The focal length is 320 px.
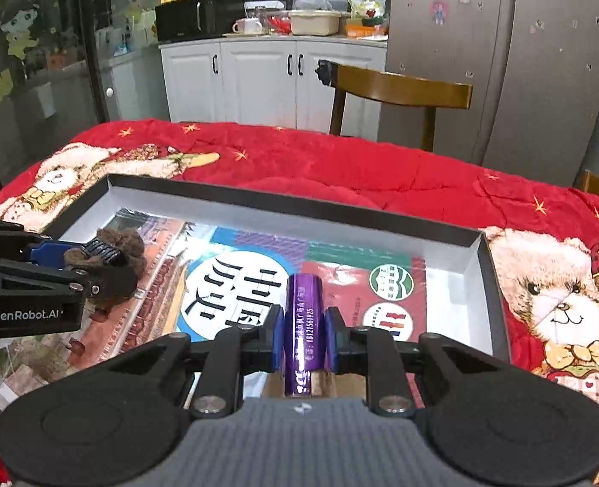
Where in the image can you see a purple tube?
(304,332)

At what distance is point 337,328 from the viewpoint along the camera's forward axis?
108mm

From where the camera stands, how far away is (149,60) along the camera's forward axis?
1652 millimetres

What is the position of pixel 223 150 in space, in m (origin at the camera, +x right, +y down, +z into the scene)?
(-0.093, -0.112, 0.366)

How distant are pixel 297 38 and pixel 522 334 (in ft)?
5.182

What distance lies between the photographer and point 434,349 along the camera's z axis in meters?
0.079

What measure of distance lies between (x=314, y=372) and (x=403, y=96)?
85.6 centimetres

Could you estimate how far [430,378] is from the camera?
0.247ft

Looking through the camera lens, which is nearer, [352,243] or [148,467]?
[148,467]

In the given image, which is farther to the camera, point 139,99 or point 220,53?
point 139,99

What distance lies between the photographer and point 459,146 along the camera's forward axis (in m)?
1.091

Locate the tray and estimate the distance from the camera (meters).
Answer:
(265,222), 0.231 meters

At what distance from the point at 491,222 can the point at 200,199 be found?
0.852 ft

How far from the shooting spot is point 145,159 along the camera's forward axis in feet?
1.172

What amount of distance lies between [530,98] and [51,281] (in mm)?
1336

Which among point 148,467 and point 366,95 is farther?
point 366,95

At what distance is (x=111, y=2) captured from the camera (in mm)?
1150

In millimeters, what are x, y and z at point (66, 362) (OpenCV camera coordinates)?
(-147, 76, 149)

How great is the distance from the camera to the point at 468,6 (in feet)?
2.409
